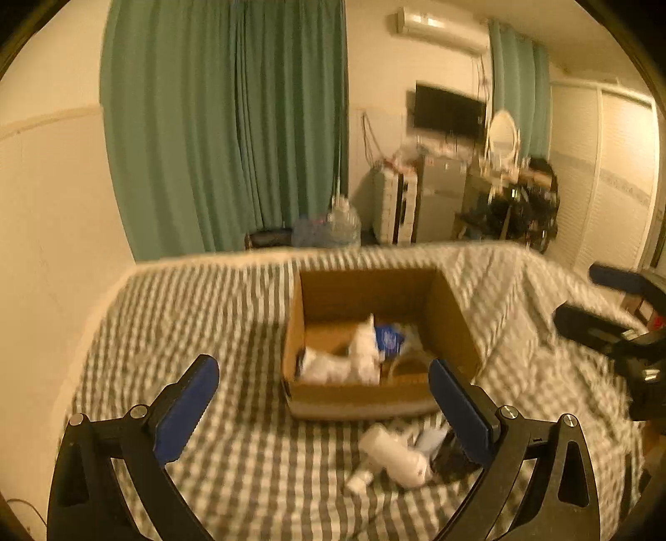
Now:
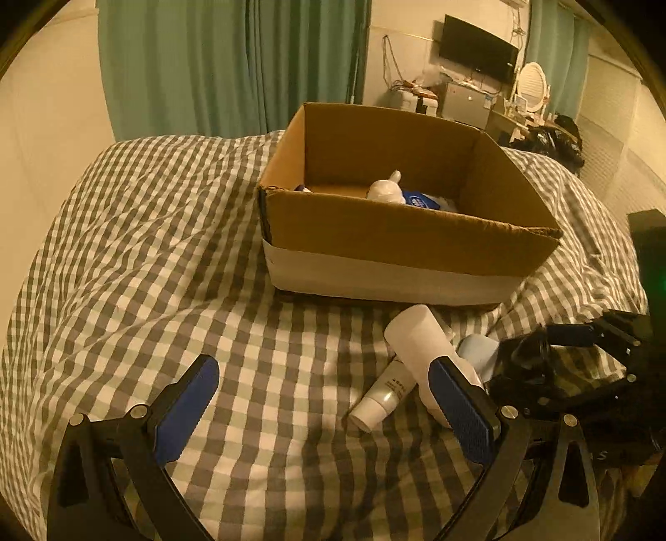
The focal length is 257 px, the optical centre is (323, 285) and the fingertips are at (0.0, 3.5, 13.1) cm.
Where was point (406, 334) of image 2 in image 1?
[373, 445]
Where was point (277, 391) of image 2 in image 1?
[301, 476]
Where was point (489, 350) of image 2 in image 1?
[438, 439]
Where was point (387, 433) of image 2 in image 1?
[368, 494]
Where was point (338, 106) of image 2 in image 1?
[323, 271]
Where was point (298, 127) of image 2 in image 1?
[297, 298]
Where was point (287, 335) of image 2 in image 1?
[304, 443]
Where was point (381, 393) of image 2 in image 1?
[362, 472]
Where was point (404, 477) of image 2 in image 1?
[378, 516]
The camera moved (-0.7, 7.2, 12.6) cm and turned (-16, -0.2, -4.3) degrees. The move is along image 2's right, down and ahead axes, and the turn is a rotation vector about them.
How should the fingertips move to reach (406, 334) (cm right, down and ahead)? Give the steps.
Same point in image 1: (373, 445)
Lens distortion: large, but it mostly cancels out here
Corrected for the turn = (373, 445) rotated by (16, 0.2, 4.3) degrees = (360, 361)
Shift in x = 360 - 406 = -46 px
Pixels from centre = 360 - 323 = 37 px
Depth = (focal length · move right - pixels from centre · move ahead) / shift = (257 · (-0.7) - 37 · 12.6) / (-46) = (-179.9 - 466.2) / (-46) = -646.1 / (-46) = 14.0 cm
Right of the camera ≈ 4.8 cm
Down from the camera ≈ 2.8 cm
Offset = (right, down, depth) - fingertips = (4.8, 2.8, 14.0) - (0.0, 3.5, 13.1) = (4.8, -0.7, 0.9) cm
Would the fingertips close on that exact spot? maybe
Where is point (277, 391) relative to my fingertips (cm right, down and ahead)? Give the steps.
Same point in image 1: (301, 476)
Lens distortion: too large to triangulate
Depth by eye ≈ 15.6 cm
Right of the camera ≈ -3.0 cm
Down from the camera ≈ 6.9 cm
Offset = (right, down, depth) - fingertips = (-3.0, 6.9, 15.6) - (0.0, 3.5, 13.1) = (-3.0, 3.4, 2.5) cm
Would the fingertips close on that exact spot? no
